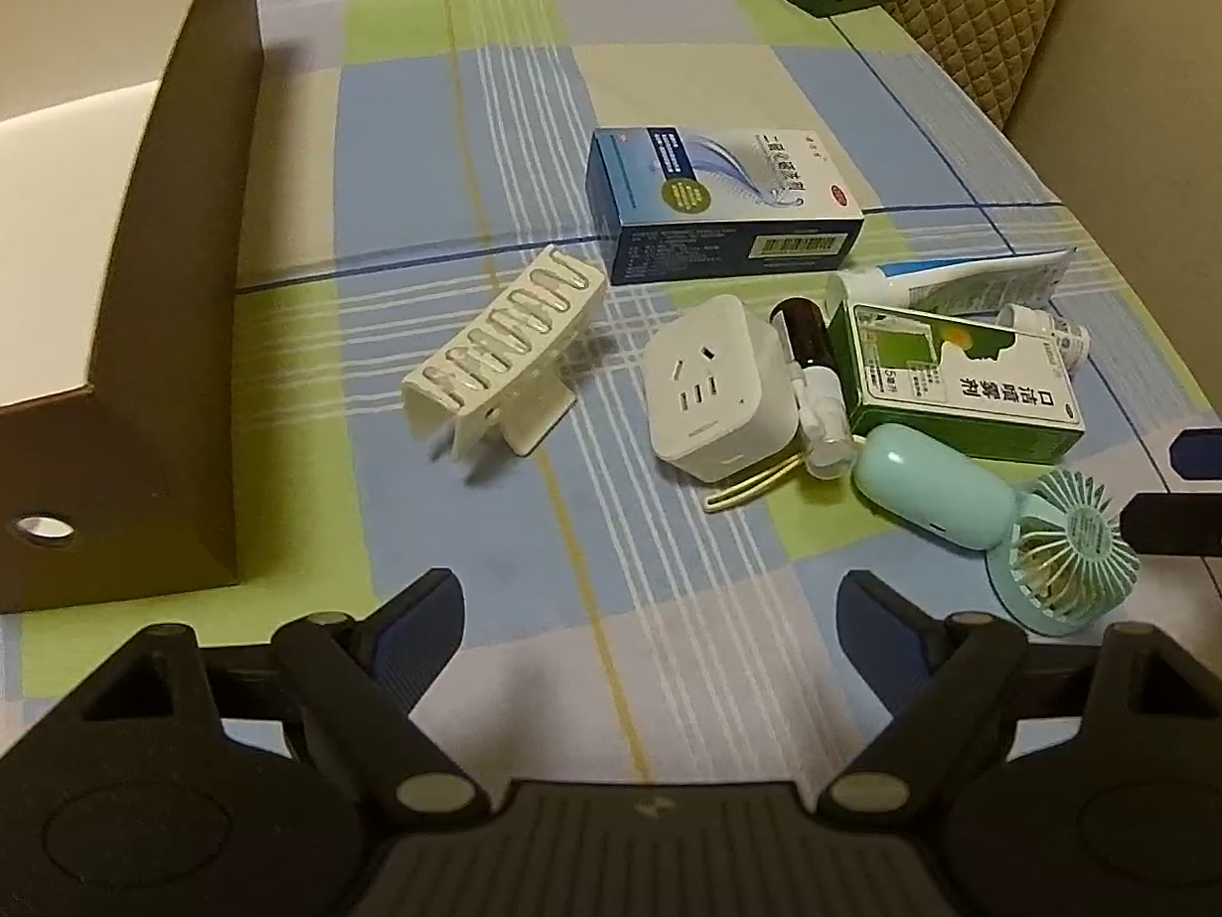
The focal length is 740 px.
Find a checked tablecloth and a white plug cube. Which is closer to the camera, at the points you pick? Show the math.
Checked tablecloth: at (514, 98), depth ≈ 39.8 cm
White plug cube: at (717, 401), depth ≈ 25.6 cm
Compare the depths: 25.6 < 39.8
Closer: white plug cube
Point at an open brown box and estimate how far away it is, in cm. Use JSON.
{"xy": [166, 327], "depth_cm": 18.7}
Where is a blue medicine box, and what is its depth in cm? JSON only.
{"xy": [722, 203], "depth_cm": 31.8}
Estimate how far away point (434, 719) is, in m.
0.215
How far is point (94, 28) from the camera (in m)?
0.306
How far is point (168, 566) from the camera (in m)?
0.197
